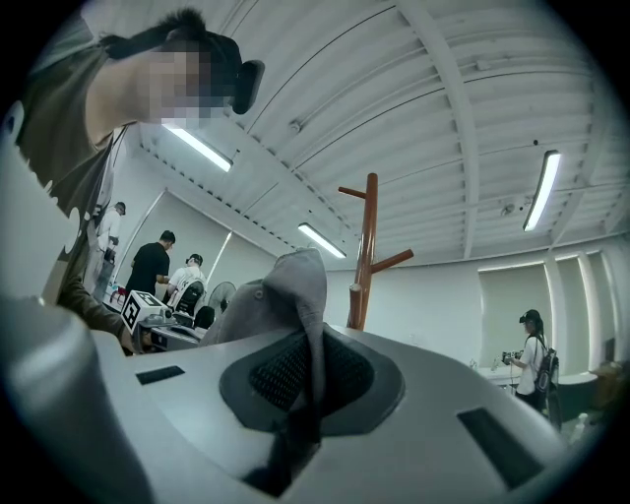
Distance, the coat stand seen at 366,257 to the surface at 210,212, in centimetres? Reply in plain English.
The actual distance between the coat stand seen at 366,257 and the surface at 210,212 is close to 354.7 cm.
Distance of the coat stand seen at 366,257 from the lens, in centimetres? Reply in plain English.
The distance between the lens and the coat stand seen at 366,257 is 30.4 cm.
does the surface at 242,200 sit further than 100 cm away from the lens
yes
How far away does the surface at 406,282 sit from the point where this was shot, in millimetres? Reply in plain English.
The surface at 406,282 is at a depth of 2881 mm.
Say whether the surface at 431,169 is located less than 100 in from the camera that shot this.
yes
